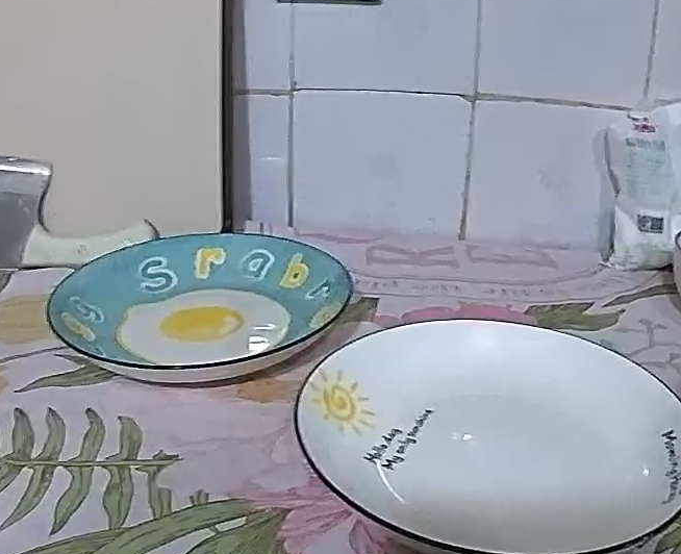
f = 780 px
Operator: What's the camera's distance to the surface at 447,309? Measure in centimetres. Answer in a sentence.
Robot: The surface at 447,309 appears at a camera distance of 55.1cm.
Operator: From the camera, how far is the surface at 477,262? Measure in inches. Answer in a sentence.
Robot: The range from the camera to the surface at 477,262 is 25.1in.
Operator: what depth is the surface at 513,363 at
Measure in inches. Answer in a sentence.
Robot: From the viewpoint of this photo, the surface at 513,363 is 17.5in away.
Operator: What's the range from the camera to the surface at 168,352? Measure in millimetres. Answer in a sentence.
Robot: Looking through the camera, the surface at 168,352 is about 480mm away.
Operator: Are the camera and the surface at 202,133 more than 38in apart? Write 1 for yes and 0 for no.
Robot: 0
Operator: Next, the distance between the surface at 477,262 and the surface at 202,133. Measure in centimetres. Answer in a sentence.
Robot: The surface at 202,133 lies at a distance from the surface at 477,262 of about 24.7cm.
